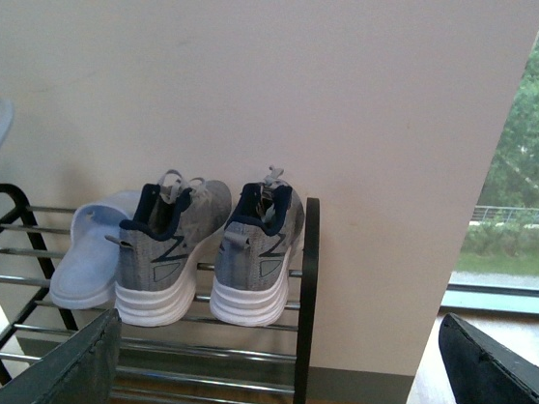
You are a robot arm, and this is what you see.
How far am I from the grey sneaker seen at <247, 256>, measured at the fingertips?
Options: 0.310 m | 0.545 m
0.310 m

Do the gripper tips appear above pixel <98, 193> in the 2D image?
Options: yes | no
no

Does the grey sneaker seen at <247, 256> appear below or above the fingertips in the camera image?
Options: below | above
above

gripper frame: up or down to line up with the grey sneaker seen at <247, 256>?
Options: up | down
down

